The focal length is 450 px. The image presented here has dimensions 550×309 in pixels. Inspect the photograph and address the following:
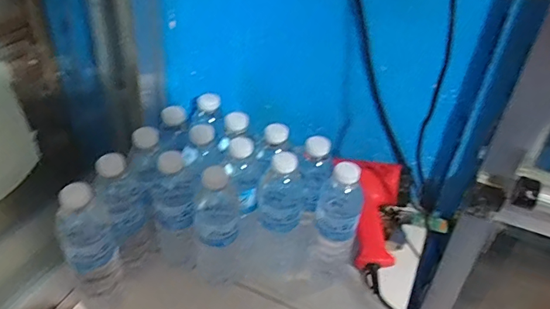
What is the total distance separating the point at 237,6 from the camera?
0.77 meters

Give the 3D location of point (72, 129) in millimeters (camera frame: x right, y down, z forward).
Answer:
(-352, -43, 790)

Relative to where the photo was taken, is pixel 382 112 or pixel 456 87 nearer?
pixel 456 87

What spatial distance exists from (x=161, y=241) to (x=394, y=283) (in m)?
0.38

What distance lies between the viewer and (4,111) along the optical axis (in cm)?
44.9

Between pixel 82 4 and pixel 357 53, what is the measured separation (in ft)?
1.38

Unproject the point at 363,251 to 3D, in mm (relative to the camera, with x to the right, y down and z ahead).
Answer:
(138, 153, 711)

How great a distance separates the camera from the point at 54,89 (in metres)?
0.77

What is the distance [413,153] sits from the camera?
0.80 metres

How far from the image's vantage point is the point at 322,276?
691 mm

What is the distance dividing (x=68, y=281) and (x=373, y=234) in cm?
44.2

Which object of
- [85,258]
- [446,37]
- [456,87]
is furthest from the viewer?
[456,87]

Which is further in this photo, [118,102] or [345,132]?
[345,132]

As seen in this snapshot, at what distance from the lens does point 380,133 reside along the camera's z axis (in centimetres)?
80.1

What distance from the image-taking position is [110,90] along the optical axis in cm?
70.0

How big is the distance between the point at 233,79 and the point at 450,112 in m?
0.38

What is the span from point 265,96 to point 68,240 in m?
0.43

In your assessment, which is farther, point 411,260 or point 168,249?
point 411,260

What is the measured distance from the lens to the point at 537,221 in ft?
2.29

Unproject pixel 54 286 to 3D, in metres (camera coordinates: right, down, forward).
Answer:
(-0.286, 0.172, 0.590)

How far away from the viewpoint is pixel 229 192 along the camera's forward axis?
57.9 cm

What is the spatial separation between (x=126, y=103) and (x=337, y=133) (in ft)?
1.24

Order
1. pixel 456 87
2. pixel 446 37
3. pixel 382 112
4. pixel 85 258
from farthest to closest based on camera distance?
1. pixel 382 112
2. pixel 456 87
3. pixel 446 37
4. pixel 85 258
